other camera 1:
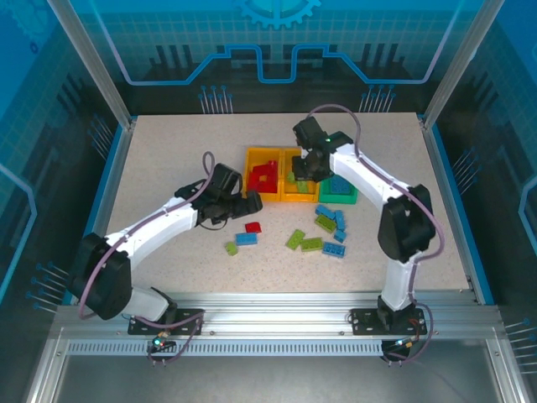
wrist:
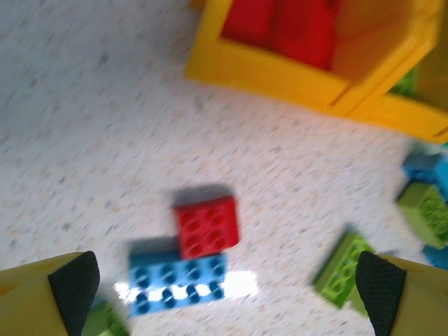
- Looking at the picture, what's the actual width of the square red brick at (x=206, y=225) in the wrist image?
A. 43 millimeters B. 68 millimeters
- A. 43 millimeters
